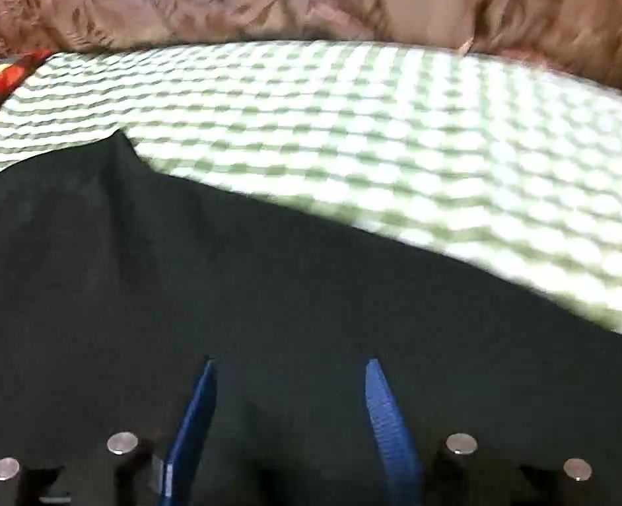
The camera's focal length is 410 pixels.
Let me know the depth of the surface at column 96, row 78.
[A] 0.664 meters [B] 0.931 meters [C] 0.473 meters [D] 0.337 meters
[C] 0.473 meters
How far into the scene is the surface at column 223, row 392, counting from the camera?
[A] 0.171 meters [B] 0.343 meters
[A] 0.171 meters
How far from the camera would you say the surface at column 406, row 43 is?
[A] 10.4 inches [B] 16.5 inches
[B] 16.5 inches
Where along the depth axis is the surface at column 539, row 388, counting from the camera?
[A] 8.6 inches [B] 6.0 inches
[B] 6.0 inches
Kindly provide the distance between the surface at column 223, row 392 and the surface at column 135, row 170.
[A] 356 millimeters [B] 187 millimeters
[B] 187 millimeters
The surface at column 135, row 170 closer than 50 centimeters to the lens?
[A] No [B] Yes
[B] Yes
